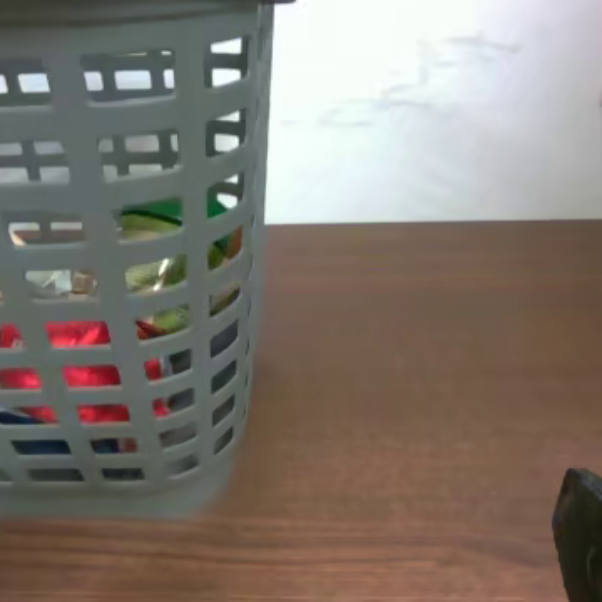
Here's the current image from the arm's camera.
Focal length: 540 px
In the tool frame, the up-or-down offset from the tool line to the basket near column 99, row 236 is 1.5 centimetres up.
Measured left/right from the fingertips, the basket sits 6.0 centimetres left.
Judging by eye, the basket is 18.2 centimetres from the camera.
